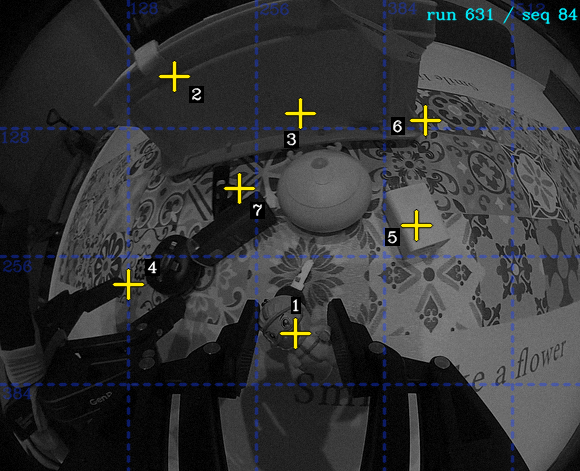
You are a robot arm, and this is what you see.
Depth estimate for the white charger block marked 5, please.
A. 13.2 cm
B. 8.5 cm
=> A. 13.2 cm
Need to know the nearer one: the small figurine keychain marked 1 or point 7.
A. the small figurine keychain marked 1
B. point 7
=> A. the small figurine keychain marked 1
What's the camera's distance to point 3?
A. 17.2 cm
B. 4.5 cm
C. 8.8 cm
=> A. 17.2 cm
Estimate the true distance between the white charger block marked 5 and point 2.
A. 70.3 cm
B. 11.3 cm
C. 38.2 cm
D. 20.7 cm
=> D. 20.7 cm
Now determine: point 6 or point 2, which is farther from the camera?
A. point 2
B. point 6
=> B. point 6
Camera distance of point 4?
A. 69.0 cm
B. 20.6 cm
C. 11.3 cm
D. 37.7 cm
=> B. 20.6 cm
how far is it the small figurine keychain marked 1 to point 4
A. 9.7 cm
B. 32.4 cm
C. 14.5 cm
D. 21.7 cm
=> D. 21.7 cm
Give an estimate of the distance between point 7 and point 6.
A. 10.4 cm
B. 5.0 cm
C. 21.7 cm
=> C. 21.7 cm
